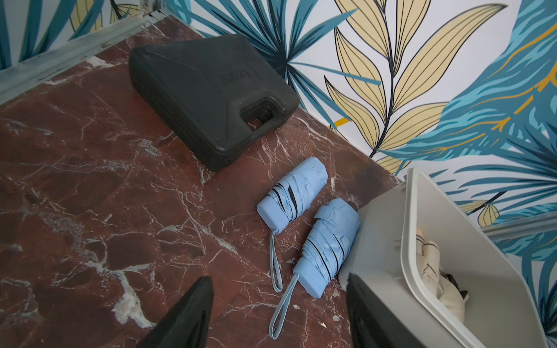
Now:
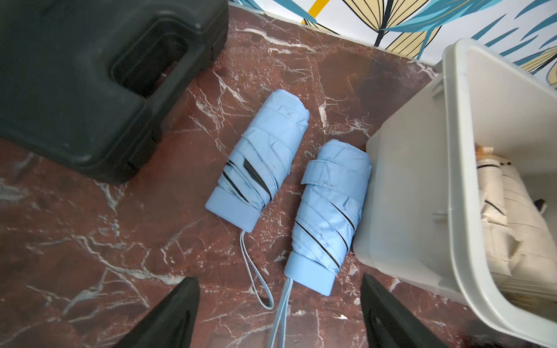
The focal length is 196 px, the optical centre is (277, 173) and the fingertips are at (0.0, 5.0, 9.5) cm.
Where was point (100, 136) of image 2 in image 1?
[232, 141]
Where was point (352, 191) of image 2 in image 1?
[347, 232]
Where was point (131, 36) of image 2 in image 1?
[253, 101]
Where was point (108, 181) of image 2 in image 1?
[208, 167]
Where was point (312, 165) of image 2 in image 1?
[323, 208]
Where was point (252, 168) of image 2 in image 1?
[292, 193]
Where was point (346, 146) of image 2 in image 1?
[347, 204]
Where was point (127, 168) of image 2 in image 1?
[225, 163]
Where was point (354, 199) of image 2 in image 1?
[347, 238]
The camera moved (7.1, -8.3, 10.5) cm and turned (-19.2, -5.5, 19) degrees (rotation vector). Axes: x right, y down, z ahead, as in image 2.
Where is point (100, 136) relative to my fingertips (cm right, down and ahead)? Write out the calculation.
Match in image 1: (232, 141)
Lens distortion: small
Corrected for the turn = (232, 141) rotated by (19.2, 5.5, -19) degrees = (228, 85)
Disparity in x = 228 − 100 = 128 px
Pixels from centre = 228 − 277 = -49 px
Depth = (focal length × move right − pixels from centre × move ahead) / disparity = (196 × 7.1 − (-49) × 10.5) / 128 = (1391.6 − (-514.5)) / 128 = 1906.1 / 128 = 14.9 cm
Right of the camera ≈ -13.6 cm
Down from the camera ≈ -2.6 cm
From the fingertips = (right, down, depth) − fingertips = (-13.6, -2.6, 14.9) − (0.0, 5.0, 9.5) = (-13.6, -7.6, 5.4) cm
Between the fingers? no
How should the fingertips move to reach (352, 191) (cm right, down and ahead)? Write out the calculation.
Match in image 1: (347, 232)
Lens distortion: small
Corrected for the turn = (347, 232) rotated by (19.2, 5.5, -19) degrees = (372, 137)
Disparity in y = 137 − 191 = -54 px
Pixels from centre = 137 − 173 = -36 px
Depth = (focal length × move down − pixels from centre × move ahead) / disparity = (196 × (-8.3) − (-36) × 10.5) / (-54) = (-1626.8 − (-378)) / (-54) = -1248.8 / (-54) = 23.1 cm
Right of the camera = (x − centre x) × depth / focal length = (352 − 277) × 23.1 / 196 = 8.8 cm
Down from the camera = (y − centre y) × depth / focal length = (191 − 173) × 23.1 / 196 = 2.1 cm
From the fingertips = (right, down, depth) − fingertips = (8.8, 2.1, 23.1) − (0.0, 5.0, 9.5) = (8.8, -2.9, 13.6) cm
Between the fingers? no
